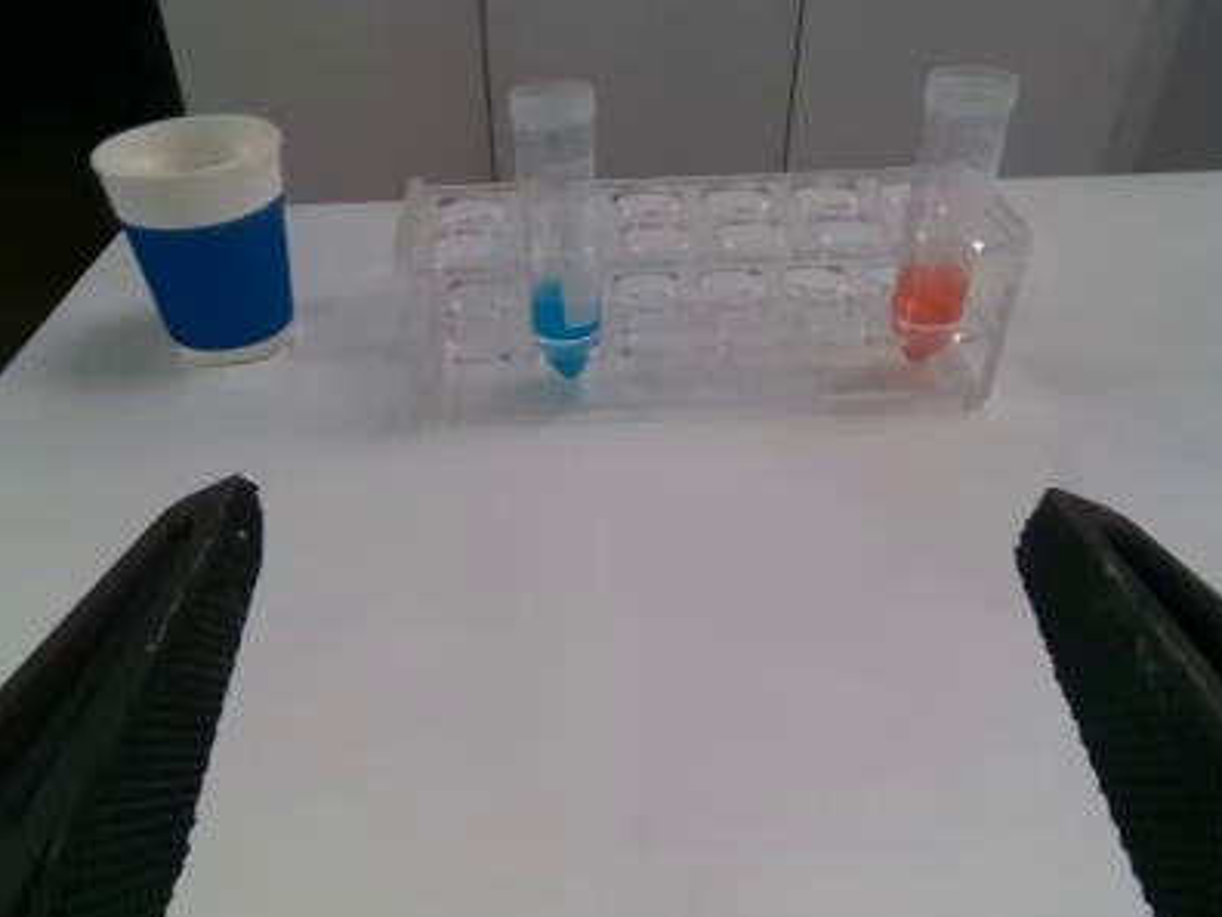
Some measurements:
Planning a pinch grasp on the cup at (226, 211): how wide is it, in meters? The cup at (226, 211) measures 0.065 meters across.
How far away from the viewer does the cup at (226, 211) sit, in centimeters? The distance from the camera to the cup at (226, 211) is 41.4 centimeters.
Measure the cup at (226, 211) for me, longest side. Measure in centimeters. The true length of the cup at (226, 211), not its pixel size, is 10.9 centimeters.
